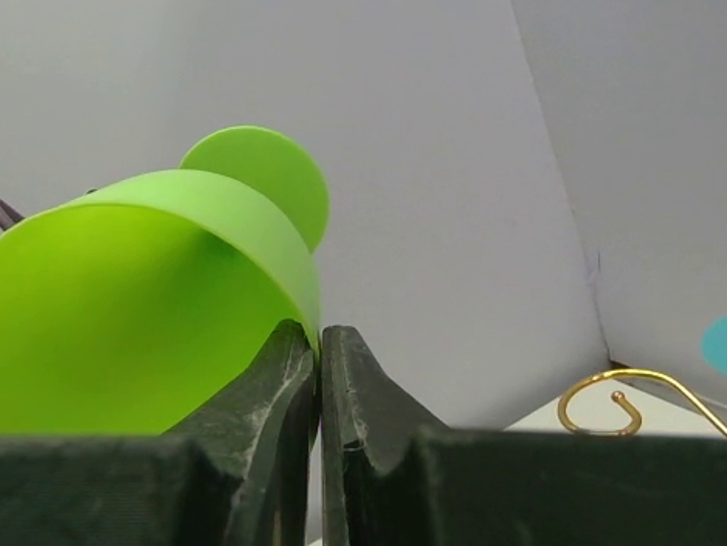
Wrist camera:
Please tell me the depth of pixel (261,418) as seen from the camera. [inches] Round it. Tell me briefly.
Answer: I'd estimate 3 inches.
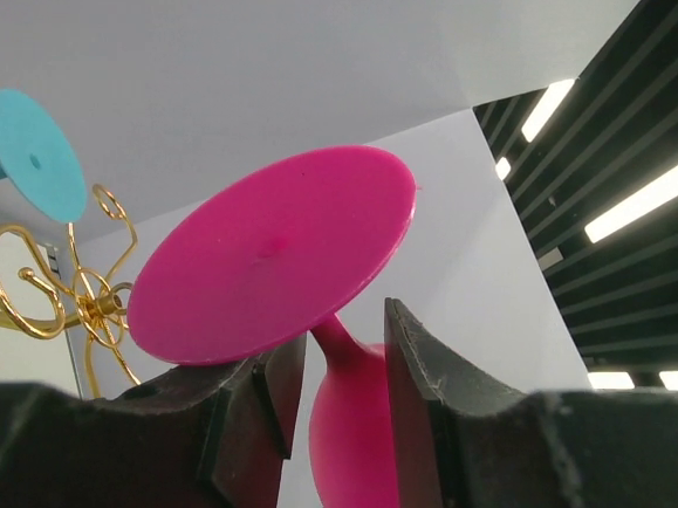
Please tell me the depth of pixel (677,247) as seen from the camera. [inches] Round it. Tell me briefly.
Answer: I'd estimate 96 inches.
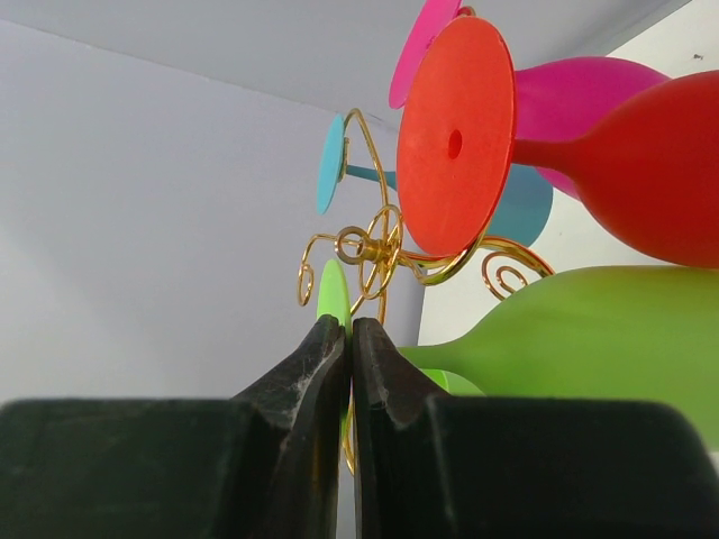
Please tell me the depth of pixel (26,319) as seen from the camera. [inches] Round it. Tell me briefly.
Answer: I'd estimate 27 inches.
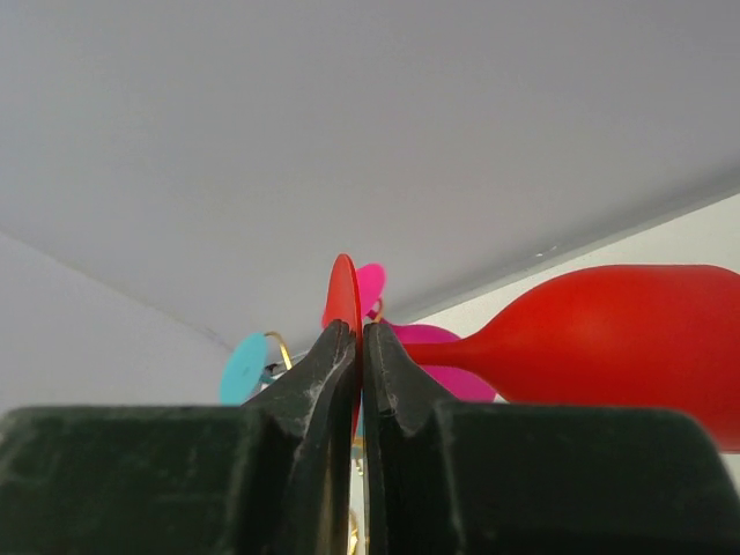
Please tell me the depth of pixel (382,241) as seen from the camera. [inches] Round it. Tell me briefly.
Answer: I'd estimate 29 inches.
